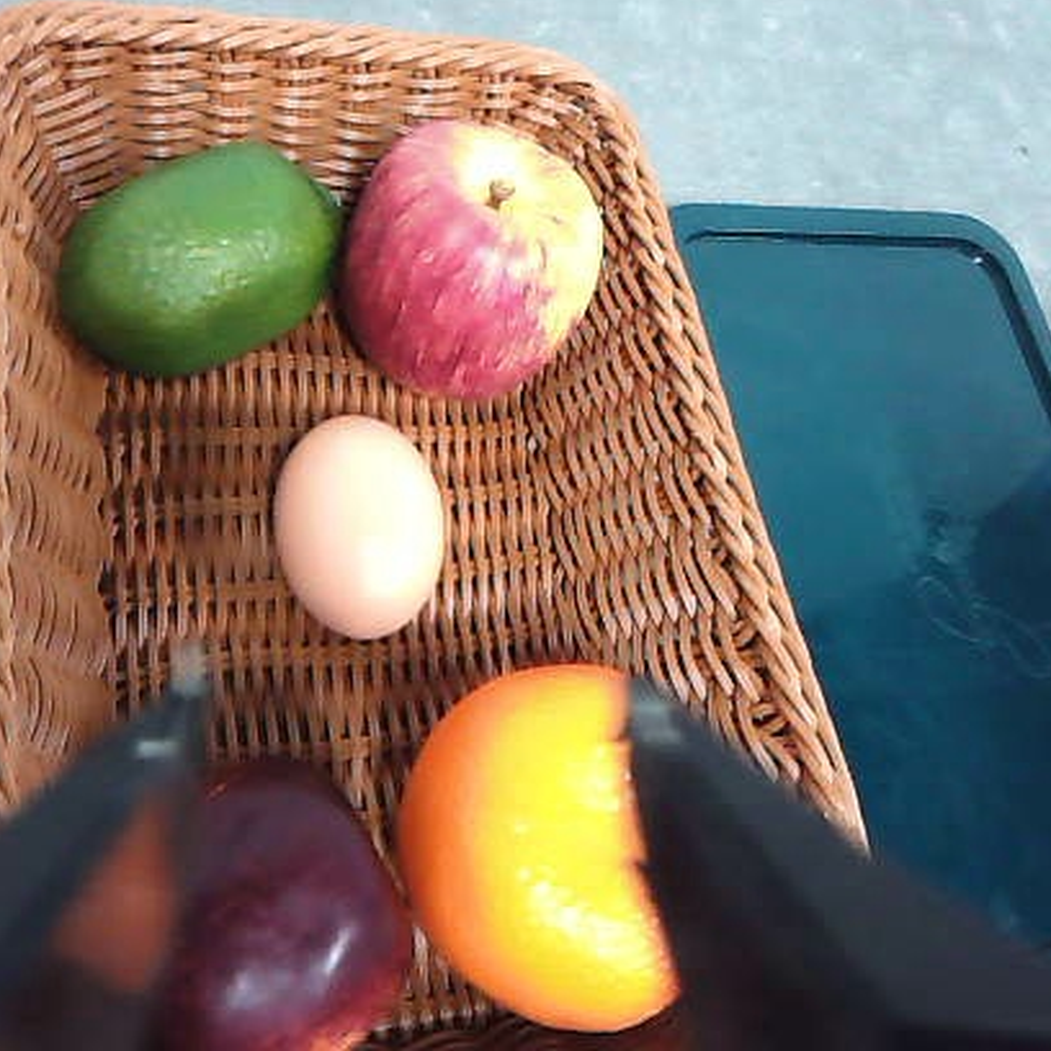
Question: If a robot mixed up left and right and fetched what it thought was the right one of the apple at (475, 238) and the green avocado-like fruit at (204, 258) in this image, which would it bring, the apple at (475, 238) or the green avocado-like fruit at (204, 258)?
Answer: the green avocado-like fruit

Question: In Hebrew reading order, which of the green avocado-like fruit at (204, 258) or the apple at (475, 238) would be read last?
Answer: the green avocado-like fruit

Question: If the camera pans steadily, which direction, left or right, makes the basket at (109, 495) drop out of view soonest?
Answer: right

